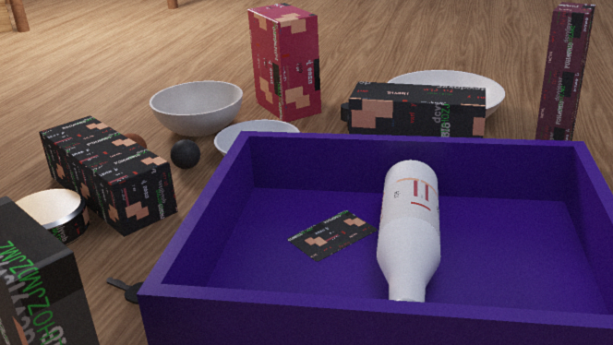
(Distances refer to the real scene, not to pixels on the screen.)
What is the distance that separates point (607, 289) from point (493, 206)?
17.8 centimetres

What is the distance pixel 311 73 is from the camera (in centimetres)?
90.9

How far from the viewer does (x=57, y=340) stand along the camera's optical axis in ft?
1.207

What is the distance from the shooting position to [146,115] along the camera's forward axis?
0.975 meters

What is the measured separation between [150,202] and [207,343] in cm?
24.3

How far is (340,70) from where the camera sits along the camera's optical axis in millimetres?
1125

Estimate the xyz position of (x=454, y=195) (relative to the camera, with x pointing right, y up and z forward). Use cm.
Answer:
(17.7, -2.7, 70.3)

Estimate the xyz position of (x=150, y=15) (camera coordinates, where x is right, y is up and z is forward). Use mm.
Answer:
(-415, 419, 1577)

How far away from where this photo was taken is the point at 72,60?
4.123ft

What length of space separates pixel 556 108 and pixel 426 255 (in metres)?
0.300

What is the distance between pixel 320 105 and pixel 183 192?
0.292 meters

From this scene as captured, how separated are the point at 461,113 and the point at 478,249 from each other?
190 mm

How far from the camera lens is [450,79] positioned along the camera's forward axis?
0.962 meters

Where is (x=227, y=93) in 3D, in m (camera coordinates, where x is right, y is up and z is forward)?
(-0.125, 0.126, 0.945)

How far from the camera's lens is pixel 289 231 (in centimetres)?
65.9

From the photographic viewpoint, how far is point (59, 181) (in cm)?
78.3

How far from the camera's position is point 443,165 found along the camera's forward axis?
2.253ft
